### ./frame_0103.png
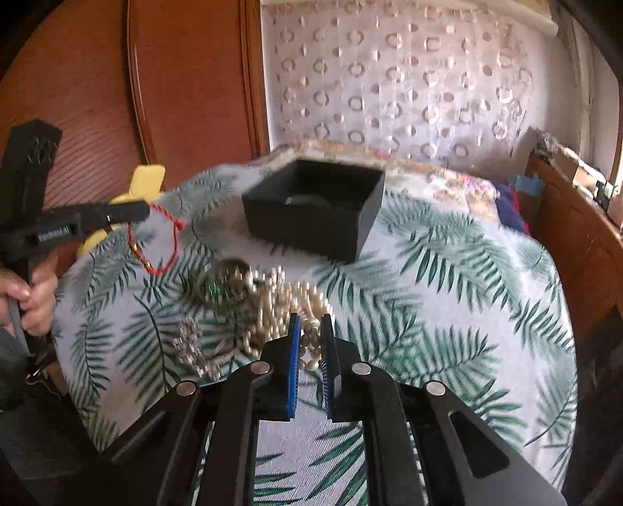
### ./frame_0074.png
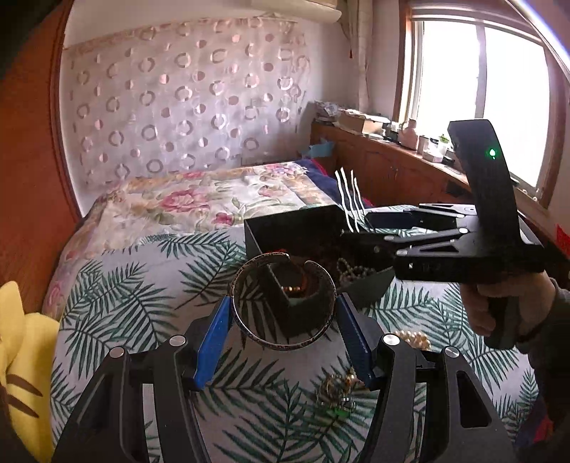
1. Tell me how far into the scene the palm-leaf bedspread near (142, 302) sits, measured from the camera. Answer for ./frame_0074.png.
8.1 inches
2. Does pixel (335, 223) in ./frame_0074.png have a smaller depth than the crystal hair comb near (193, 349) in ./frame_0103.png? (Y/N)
N
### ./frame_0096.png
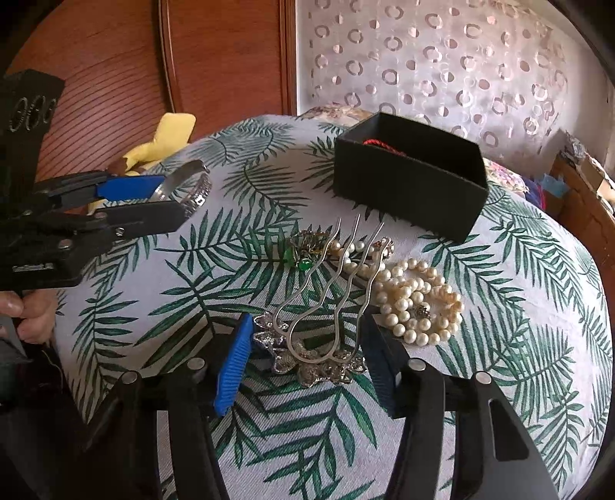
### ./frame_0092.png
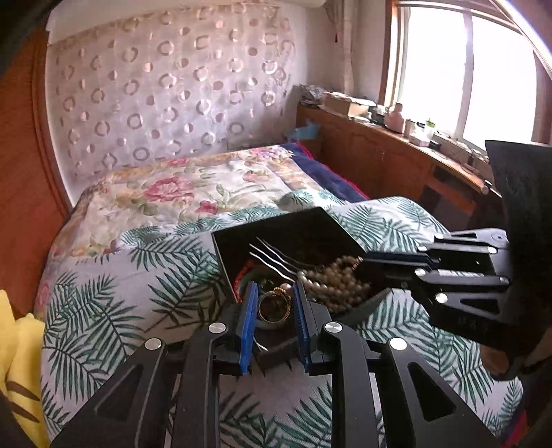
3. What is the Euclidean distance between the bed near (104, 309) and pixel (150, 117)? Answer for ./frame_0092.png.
73.3 inches
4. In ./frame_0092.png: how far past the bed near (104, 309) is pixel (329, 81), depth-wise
62.0 inches
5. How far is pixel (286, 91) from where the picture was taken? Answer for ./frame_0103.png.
72.5 inches
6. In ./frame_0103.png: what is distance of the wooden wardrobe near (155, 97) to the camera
25.0 inches
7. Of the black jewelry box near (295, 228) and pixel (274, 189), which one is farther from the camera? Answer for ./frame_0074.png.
pixel (274, 189)
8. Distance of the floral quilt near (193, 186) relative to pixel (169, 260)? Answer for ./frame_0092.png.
31.6 inches
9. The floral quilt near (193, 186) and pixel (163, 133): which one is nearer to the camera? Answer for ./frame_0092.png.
the floral quilt near (193, 186)
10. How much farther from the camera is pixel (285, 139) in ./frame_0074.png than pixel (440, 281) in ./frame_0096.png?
74.0 inches
